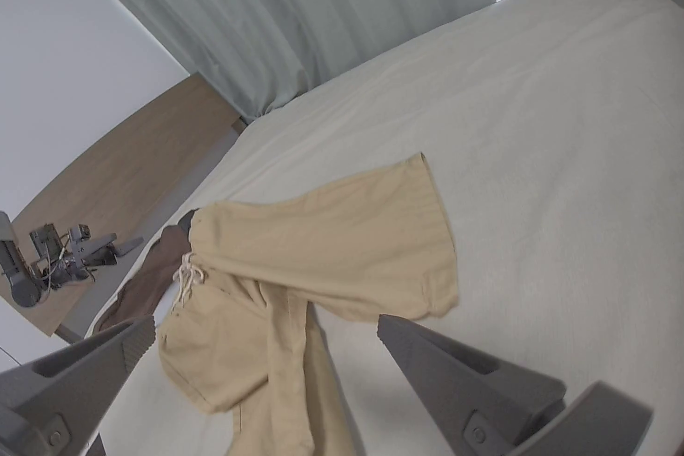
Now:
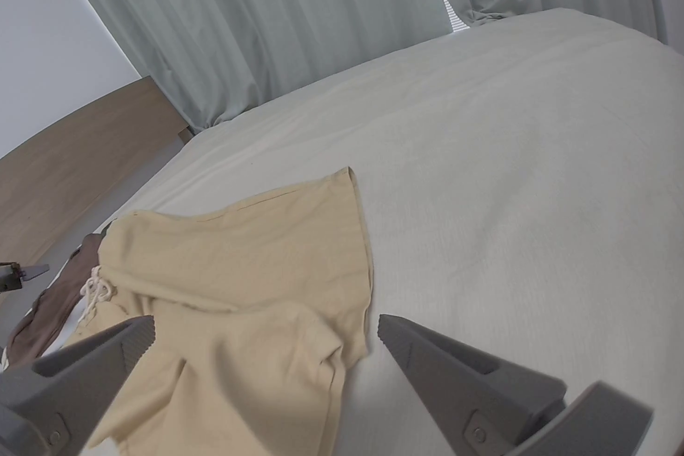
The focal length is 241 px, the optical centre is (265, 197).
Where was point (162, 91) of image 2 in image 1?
[211, 85]
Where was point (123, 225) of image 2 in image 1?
[209, 214]
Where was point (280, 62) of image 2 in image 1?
[326, 45]
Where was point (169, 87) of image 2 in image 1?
[218, 81]
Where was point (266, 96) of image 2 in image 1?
[315, 80]
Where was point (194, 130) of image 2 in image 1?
[246, 120]
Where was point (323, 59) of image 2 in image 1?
[369, 39]
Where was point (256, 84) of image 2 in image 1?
[304, 69]
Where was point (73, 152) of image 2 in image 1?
[137, 152]
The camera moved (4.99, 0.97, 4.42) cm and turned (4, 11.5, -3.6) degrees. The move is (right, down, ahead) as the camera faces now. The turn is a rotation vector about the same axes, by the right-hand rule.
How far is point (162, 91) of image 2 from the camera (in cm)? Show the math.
Same point in image 1: (211, 85)
Lens distortion: too large to triangulate
Depth by eye ≈ 128.7 cm
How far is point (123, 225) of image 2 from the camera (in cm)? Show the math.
Same point in image 1: (209, 214)
Lens distortion: too large to triangulate
Depth by eye ≈ 40.5 cm
